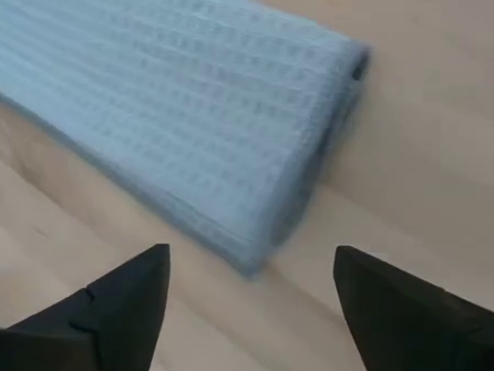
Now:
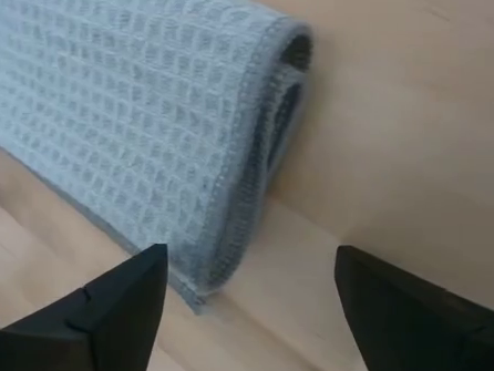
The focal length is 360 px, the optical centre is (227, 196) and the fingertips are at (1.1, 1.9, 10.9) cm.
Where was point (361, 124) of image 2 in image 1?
[397, 124]
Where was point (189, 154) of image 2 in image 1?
[263, 141]
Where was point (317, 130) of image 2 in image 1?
[361, 129]
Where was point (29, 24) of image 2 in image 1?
[115, 31]
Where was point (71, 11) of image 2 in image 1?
[161, 22]
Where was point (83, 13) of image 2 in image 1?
[173, 24]
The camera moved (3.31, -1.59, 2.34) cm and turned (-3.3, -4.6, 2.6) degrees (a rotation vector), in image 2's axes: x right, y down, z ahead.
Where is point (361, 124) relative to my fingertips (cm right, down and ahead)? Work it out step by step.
In image 1: (397, 124)
Lens distortion: small
Corrected for the turn = (397, 124) rotated by (3.3, 4.6, -2.6) degrees = (432, 90)
Disparity in x = 432 - 361 = 71 px
Pixels from centre = 432 - 227 = 205 px
Depth = (focal length * move right - pixels from centre * move ahead) / disparity = (360 * 3.31 - 205 * 2.34) / 71 = (1191.6 - 479.7) / 71 = 711.9 / 71 = 10.0 cm
Right of the camera = (x - centre x) * depth / focal length = (361 - 227) * 10.0 / 360 = 3.7 cm
Down from the camera = (y - centre y) * depth / focal length = (124 - 196) * 10.0 / 360 = -2.0 cm
From the fingertips = (right, down, depth) - fingertips = (3.7, -2.0, 10.0) - (1.1, 1.9, 10.9) = (2.6, -3.9, -0.9) cm
Between the fingers? no
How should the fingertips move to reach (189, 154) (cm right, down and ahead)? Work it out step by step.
In image 1: (263, 141)
Lens distortion: small
Corrected for the turn = (263, 141) rotated by (3.3, 4.6, -2.6) degrees = (290, 117)
Disparity in x = 290 - 189 = 101 px
Pixels from centre = 290 - 227 = 63 px
Depth = (focal length * move right - pixels from centre * move ahead) / disparity = (360 * 3.31 - 63 * 2.34) / 101 = (1191.6 - 147.42) / 101 = 1044.18 / 101 = 10.3 cm
Right of the camera = (x - centre x) * depth / focal length = (189 - 227) * 10.3 / 360 = -1.1 cm
Down from the camera = (y - centre y) * depth / focal length = (154 - 196) * 10.3 / 360 = -1.2 cm
From the fingertips = (right, down, depth) - fingertips = (-1.1, -1.2, 10.3) - (1.1, 1.9, 10.9) = (-2.2, -3.1, -0.6) cm
Between the fingers? no
